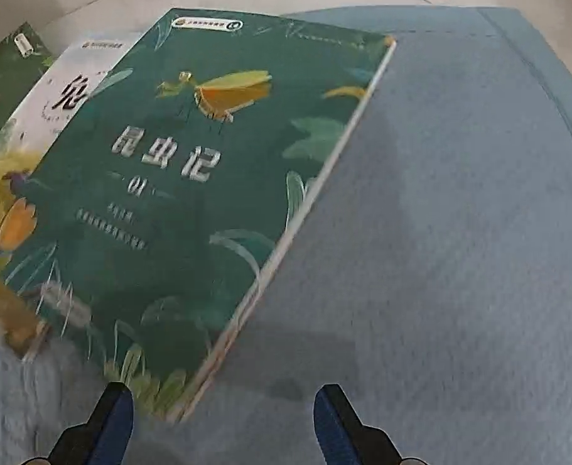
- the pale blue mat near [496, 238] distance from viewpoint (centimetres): 14
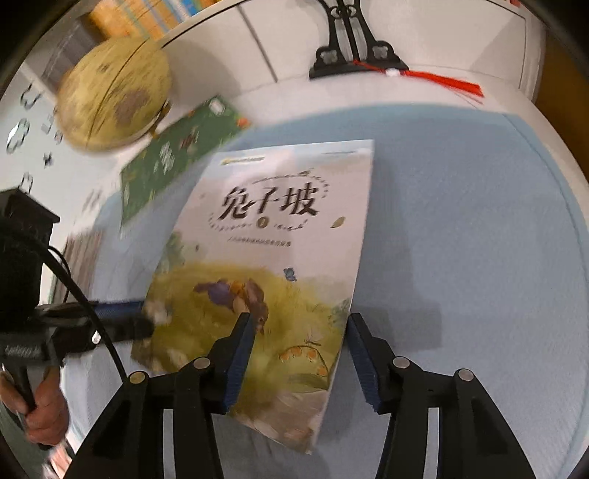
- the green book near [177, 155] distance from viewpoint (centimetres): 24
